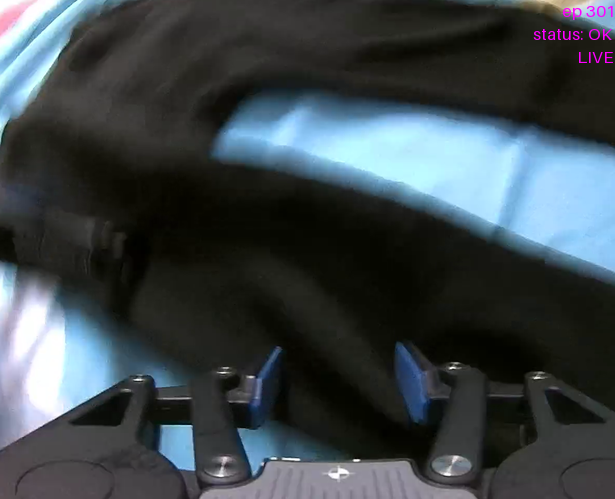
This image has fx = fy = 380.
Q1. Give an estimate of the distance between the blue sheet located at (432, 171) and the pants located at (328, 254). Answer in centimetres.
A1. 9.6 centimetres

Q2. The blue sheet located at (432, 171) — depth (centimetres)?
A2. 22.3 centimetres

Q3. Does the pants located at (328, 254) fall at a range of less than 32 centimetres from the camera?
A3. yes

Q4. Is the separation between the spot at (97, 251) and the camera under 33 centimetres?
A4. yes

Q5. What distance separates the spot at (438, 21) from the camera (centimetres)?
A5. 25.9 centimetres

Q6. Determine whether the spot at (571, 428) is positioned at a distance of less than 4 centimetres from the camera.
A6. no

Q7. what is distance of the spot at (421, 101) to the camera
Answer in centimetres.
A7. 24.4 centimetres

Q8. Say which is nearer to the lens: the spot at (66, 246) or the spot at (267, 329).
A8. the spot at (267, 329)

